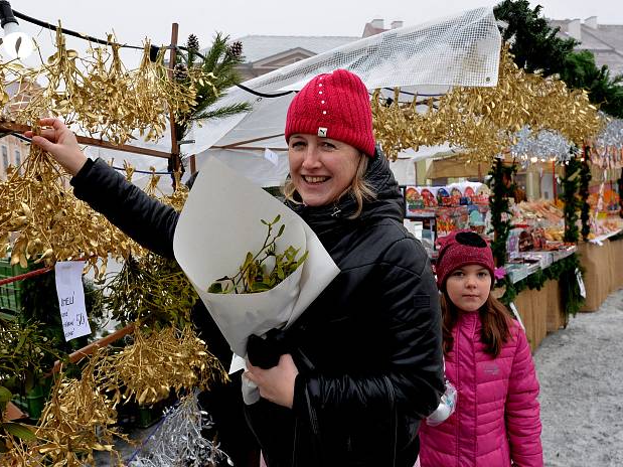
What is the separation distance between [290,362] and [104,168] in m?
0.72

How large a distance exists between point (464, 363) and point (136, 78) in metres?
1.76

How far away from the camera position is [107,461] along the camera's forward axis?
3524mm

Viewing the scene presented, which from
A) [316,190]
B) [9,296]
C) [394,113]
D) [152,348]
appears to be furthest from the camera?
[394,113]

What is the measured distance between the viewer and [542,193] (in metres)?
16.7

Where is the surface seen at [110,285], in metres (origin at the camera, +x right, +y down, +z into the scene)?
(-0.76, 0.20, 1.95)

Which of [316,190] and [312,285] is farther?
[316,190]

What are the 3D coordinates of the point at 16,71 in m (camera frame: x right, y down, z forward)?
(-0.69, -0.38, 1.20)

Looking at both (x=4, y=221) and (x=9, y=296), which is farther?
(x=9, y=296)

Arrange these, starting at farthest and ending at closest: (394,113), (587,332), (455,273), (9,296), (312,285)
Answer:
(587,332)
(394,113)
(9,296)
(455,273)
(312,285)

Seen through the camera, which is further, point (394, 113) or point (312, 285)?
point (394, 113)

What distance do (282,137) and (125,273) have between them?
11.1ft

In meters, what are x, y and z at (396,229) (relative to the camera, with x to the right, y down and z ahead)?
(0.20, -0.01, 1.24)

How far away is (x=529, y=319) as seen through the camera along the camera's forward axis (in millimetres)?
5538

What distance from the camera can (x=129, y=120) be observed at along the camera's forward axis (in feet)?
5.47

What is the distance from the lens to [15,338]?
4.40 feet

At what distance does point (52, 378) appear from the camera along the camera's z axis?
5.15 feet

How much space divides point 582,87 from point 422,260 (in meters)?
4.85

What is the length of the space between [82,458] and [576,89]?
16.2 ft

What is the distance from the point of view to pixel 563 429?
12.7 ft

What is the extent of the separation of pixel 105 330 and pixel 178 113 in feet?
7.63

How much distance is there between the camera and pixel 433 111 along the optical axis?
3857 millimetres

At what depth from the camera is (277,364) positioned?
108 centimetres
